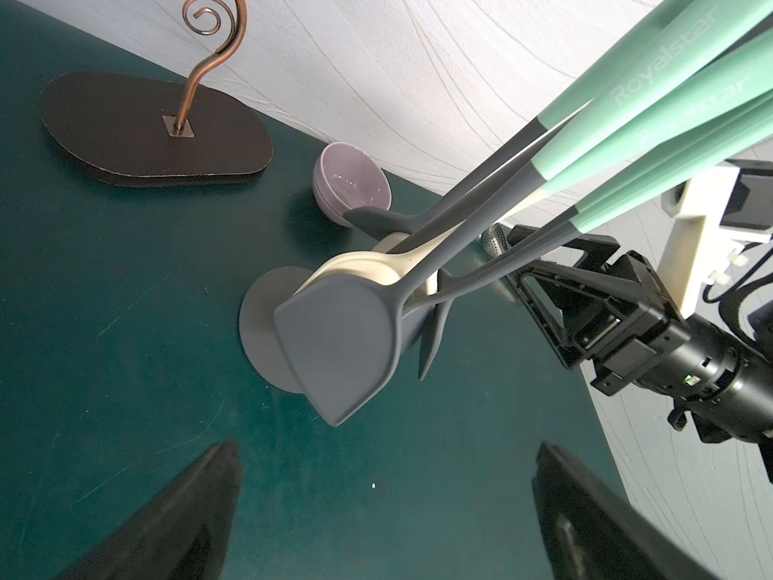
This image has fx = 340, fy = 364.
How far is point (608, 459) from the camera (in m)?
0.69
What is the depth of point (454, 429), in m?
0.46
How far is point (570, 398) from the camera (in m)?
0.69
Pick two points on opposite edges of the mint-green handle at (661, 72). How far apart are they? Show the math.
Actual span: about 1.5 cm
Edges: (644, 50), (674, 87)
Apparent span = sqrt((674 - 644)^2 + (87 - 50)^2) = 48 px
